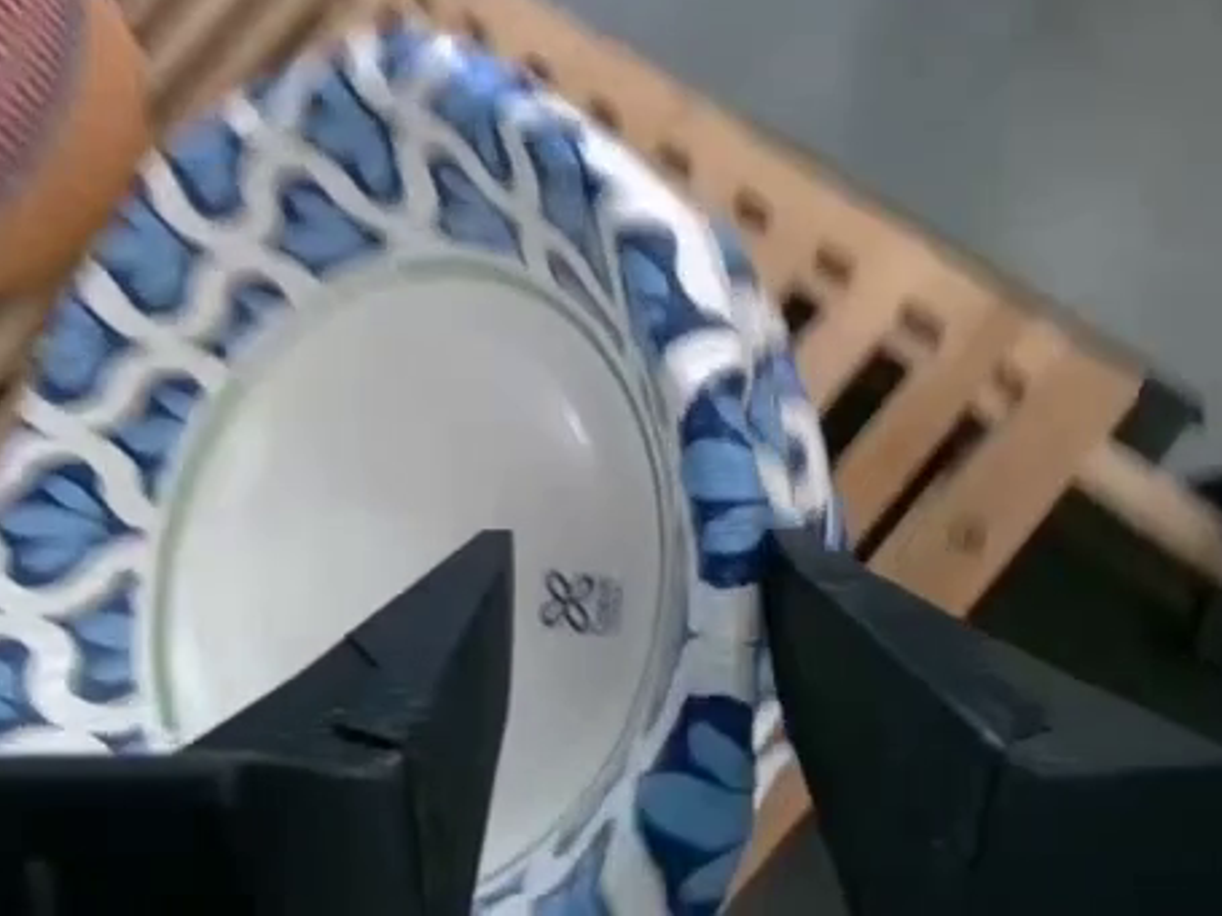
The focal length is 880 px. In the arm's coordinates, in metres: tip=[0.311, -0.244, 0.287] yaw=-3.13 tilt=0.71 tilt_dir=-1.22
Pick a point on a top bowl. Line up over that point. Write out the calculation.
Top bowl: at (729, 460)
Going straight down, the gripper lands at: (673, 587)
Offset right in the picture ≈ 0.008 m
Offset up in the picture ≈ 0.016 m
Picture right, in the arm's axes = (cos(yaw), sin(yaw)) = (cos(-3.13), sin(-3.13)) = (-1.000, -0.012)
Picture up, in the arm's axes = (-sin(yaw), cos(yaw)) = (0.012, -1.000)
Move = offset right × picture right + offset up × picture up = 0.008 × (-1.000, -0.012) + 0.016 × (0.012, -1.000) = (-0.008, -0.016) m
Target = tip + move = (0.311, -0.244) + (-0.008, -0.016) = (0.303, -0.260) m
Length of the move = √((-0.008)² + (-0.016)²) = 0.018 m
Lined up to begin with (within 0.02 m)? 0.018 < 0.02, so yes
